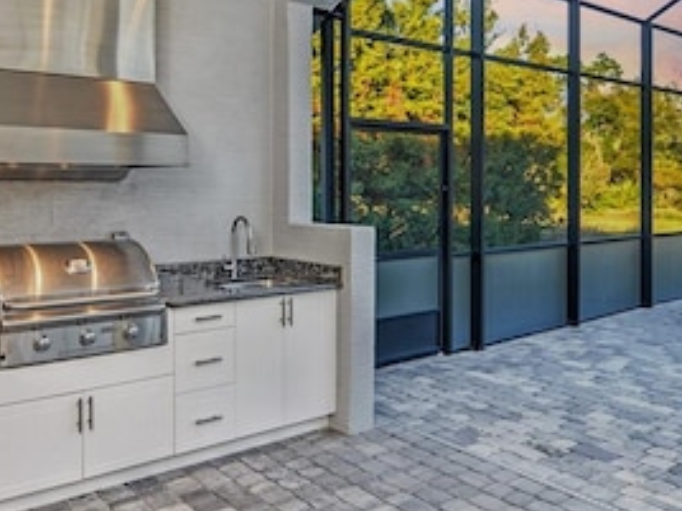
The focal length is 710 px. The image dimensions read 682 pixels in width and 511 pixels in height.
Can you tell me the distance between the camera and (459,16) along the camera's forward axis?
6.03 metres

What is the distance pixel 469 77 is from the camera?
619 cm

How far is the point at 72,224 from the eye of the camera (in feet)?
12.5

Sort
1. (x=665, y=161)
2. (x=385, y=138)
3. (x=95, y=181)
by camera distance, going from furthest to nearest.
1. (x=665, y=161)
2. (x=385, y=138)
3. (x=95, y=181)

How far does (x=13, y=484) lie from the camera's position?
3.11m

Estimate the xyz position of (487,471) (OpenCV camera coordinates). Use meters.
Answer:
(0.72, 1.07, 3.89)

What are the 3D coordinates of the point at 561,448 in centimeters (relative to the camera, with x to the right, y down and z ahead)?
(118, 104, 426)

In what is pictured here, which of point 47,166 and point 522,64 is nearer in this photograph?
point 47,166

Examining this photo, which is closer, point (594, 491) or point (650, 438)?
point (594, 491)

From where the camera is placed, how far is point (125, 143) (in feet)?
10.8

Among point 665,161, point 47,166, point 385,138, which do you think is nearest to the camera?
point 47,166

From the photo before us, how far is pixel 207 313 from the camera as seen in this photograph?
3708 millimetres

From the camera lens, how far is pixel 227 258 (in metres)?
4.54

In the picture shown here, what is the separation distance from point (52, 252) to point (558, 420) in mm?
3215

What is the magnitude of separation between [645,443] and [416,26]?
3.38 metres

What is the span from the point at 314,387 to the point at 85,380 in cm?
143

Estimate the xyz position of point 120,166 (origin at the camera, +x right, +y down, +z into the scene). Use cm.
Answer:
(-109, -44, 335)

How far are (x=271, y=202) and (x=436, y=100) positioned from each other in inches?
78.4

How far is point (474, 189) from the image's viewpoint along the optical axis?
6.28 metres

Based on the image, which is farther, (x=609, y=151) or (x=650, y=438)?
(x=609, y=151)

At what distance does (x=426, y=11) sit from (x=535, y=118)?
175cm

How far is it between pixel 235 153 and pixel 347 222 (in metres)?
1.09

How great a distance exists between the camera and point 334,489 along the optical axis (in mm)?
3610
